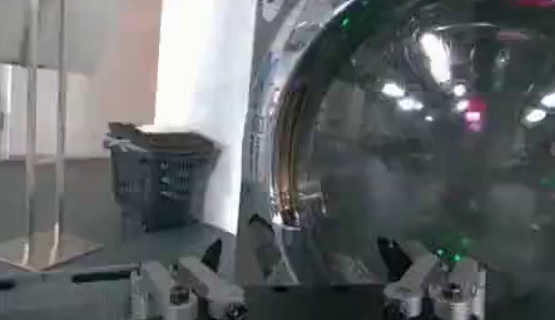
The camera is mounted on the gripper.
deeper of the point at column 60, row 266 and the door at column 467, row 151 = The point at column 60, row 266
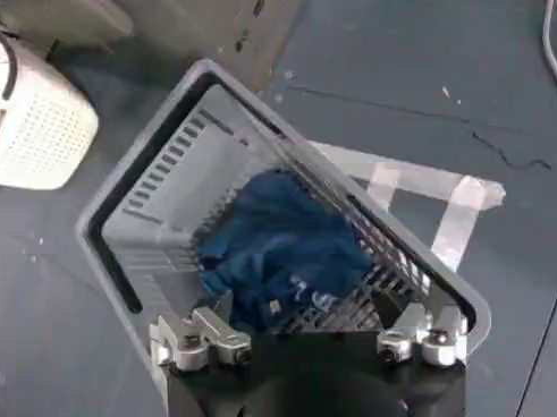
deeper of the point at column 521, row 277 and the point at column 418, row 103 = The point at column 418, row 103
